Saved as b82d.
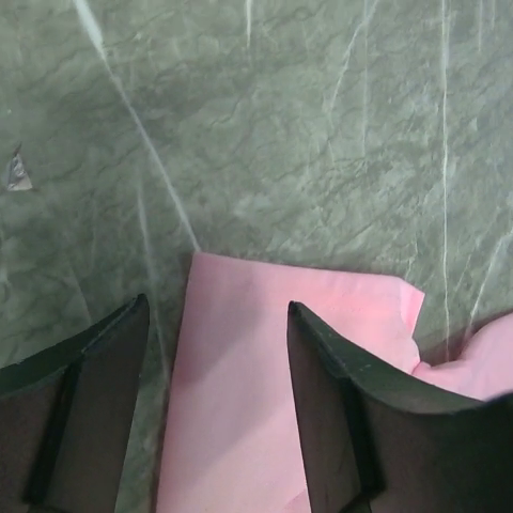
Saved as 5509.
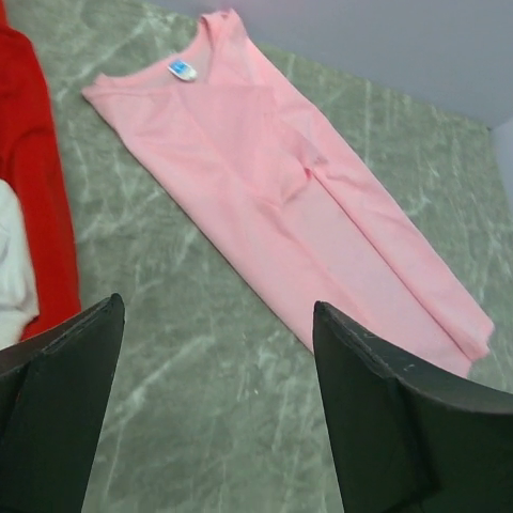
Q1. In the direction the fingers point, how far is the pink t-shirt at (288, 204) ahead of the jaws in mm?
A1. 292 mm

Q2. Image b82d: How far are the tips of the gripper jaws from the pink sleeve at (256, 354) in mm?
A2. 49 mm

